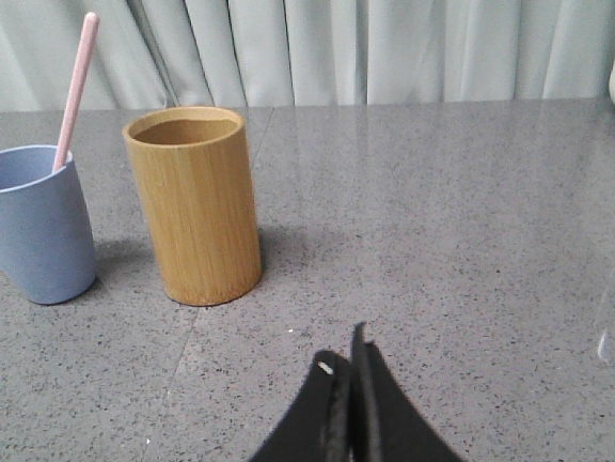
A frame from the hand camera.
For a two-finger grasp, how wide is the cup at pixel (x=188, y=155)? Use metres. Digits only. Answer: 0.078
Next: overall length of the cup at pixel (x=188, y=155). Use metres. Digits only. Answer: 0.151
